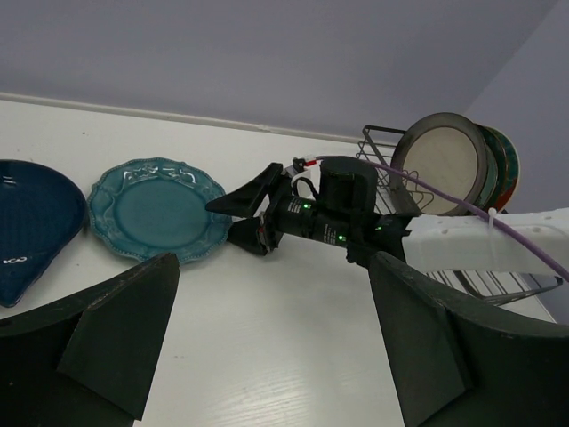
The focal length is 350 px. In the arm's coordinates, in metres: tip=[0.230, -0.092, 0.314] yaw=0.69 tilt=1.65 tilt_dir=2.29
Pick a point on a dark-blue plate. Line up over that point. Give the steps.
Dark-blue plate: pixel (27, 227)
Where the gripper would land: (180, 425)
Gap right in the picture ≈ -0.224 m
Gap up in the picture ≈ 0.190 m
Picture right, in the arm's axes = (cos(yaw), sin(yaw)) = (cos(0.69), sin(0.69)) = (0.771, 0.637)
Picture up, in the arm's axes = (-sin(yaw), cos(yaw)) = (-0.637, 0.771)
Move = gap right * picture right + gap up * picture up = -0.224 * (0.771, 0.637) + 0.190 * (-0.637, 0.771) = (-0.294, 0.004) m
New position = tip + move = (0.230, -0.092) + (-0.294, 0.004) = (-0.064, -0.088) m
Length of the move = sqrt((-0.294)^2 + 0.004^2) = 0.294 m
Lined up before moving (within 0.02 m)? 0.294 >= 0.02, so no
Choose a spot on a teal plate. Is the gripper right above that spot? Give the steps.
Teal plate: pixel (156, 206)
Where the gripper would land: (180, 425)
Gap right in the picture ≈ -0.092 m
Gap up in the picture ≈ 0.282 m
Picture right, in the arm's axes = (cos(yaw), sin(yaw)) = (cos(0.69), sin(0.69)) = (0.771, 0.637)
Picture up, in the arm's axes = (-sin(yaw), cos(yaw)) = (-0.637, 0.771)
Move = gap right * picture right + gap up * picture up = -0.092 * (0.771, 0.637) + 0.282 * (-0.637, 0.771) = (-0.251, 0.159) m
New position = tip + move = (0.230, -0.092) + (-0.251, 0.159) = (-0.021, 0.067) m
Length of the move = sqrt((-0.251)^2 + 0.159^2) = 0.297 m
Lined up (within 0.02 m)? 0.297 >= 0.02, so no
